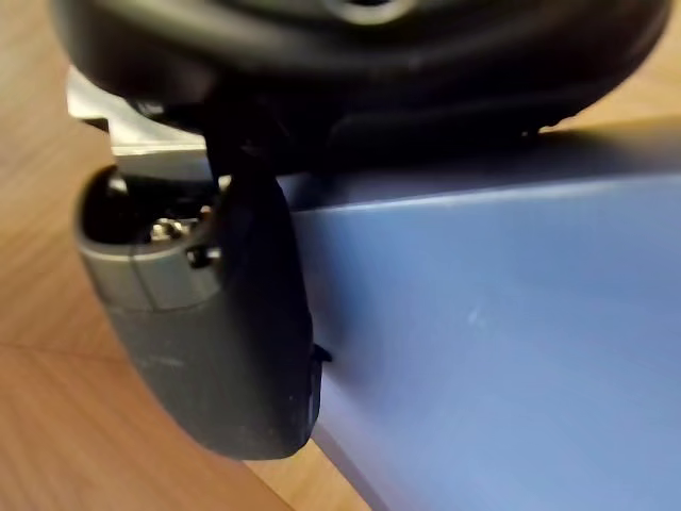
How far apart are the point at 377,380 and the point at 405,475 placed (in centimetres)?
5.8

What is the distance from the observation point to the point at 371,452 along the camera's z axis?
129 mm

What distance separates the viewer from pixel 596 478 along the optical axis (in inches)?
2.45

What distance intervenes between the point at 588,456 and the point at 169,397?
0.082m

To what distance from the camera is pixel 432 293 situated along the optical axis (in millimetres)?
63

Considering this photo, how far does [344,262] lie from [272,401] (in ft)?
0.109

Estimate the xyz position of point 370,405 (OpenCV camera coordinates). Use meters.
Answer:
(0.008, 0.048, 0.105)

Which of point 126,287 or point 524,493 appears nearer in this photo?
point 126,287

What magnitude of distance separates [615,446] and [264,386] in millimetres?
65

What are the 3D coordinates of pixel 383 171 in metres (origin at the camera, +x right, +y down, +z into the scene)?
(0.007, -0.016, 0.059)

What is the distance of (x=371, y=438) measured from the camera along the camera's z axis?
0.393ft

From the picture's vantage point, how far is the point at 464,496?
0.106m

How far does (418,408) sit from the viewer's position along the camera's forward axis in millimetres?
89

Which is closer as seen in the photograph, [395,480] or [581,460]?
[581,460]

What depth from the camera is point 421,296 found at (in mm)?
65

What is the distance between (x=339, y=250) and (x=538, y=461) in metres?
0.063

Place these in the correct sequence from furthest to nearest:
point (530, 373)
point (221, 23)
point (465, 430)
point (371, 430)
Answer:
point (371, 430) > point (465, 430) > point (530, 373) > point (221, 23)

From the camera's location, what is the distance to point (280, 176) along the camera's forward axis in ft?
0.234

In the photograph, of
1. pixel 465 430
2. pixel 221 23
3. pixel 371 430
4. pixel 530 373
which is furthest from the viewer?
pixel 371 430

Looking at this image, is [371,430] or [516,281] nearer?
[516,281]

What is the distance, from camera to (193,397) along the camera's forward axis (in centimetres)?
6.3

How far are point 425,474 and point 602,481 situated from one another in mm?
63

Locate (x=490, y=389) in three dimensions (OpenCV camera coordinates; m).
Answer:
(0.031, 0.028, 0.069)
